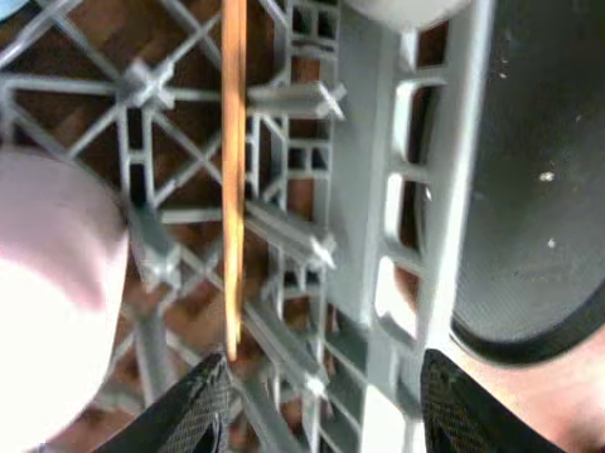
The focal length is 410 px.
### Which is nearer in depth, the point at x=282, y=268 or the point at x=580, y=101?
point at x=282, y=268

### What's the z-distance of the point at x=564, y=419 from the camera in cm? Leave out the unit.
44.8

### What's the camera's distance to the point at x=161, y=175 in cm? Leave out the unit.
19.6

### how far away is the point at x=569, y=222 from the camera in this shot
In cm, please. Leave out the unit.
35.3

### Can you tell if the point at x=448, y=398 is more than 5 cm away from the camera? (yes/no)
Yes.

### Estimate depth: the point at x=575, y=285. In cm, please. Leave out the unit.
38.4

